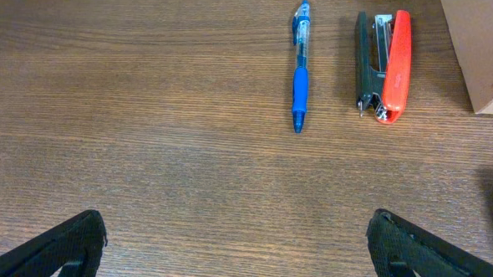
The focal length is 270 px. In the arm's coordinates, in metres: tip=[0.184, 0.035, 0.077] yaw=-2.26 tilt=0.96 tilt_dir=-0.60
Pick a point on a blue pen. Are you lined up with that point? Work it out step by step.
Blue pen: pixel (301, 20)
Going straight down, the gripper lands at: (255, 246)
Gap right in the image ≈ 0.047 m
Gap up in the image ≈ 0.192 m
Image right, in the arm's axes = (cos(yaw), sin(yaw)) = (cos(-2.26), sin(-2.26)) = (-0.636, -0.772)
Image up, in the arm's axes = (-sin(yaw), cos(yaw)) = (0.772, -0.636)
Move = gap right × image right + gap up × image up = 0.047 × (-0.636, -0.772) + 0.192 × (0.772, -0.636) = (0.118, -0.158) m
Goal = tip + move = (0.184, 0.035) + (0.118, -0.158) = (0.302, -0.123) m
Distance to move = √(0.118² + (-0.158)²) = 0.197 m
Lined up (within 0.02 m)? 0.197 ≥ 0.02, so no
